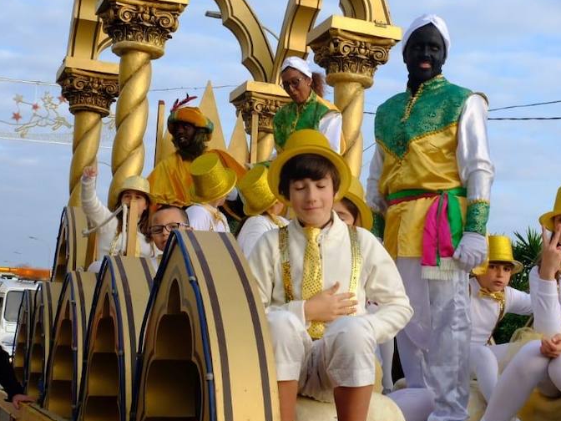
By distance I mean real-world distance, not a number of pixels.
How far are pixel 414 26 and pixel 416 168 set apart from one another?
803 millimetres

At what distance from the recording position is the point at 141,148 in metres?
7.01

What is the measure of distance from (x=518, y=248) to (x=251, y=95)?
4490 mm

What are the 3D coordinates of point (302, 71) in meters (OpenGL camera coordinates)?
(0.15, 0.93, -7.24)

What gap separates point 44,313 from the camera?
552 centimetres

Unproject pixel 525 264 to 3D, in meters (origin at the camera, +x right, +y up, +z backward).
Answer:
(2.88, -0.63, -12.86)

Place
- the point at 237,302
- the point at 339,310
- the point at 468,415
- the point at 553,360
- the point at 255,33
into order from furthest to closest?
the point at 255,33 → the point at 468,415 → the point at 553,360 → the point at 339,310 → the point at 237,302

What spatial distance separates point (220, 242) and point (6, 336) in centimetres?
1665

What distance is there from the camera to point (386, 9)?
7.35 metres

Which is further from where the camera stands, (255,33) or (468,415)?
(255,33)

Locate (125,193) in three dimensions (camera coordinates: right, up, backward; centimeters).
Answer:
(-92, 10, -645)

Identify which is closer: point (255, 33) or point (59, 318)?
point (59, 318)

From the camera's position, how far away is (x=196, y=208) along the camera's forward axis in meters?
6.37

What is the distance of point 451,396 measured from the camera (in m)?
5.17

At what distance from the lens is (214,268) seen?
9.02 ft

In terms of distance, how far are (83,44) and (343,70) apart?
2.58 m

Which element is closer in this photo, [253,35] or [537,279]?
[537,279]

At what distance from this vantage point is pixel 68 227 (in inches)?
252

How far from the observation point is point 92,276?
467 centimetres

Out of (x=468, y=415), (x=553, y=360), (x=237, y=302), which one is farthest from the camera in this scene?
(x=468, y=415)

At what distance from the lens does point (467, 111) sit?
18.3ft

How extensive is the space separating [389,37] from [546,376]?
3.41m

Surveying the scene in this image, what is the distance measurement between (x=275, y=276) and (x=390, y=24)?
395 centimetres
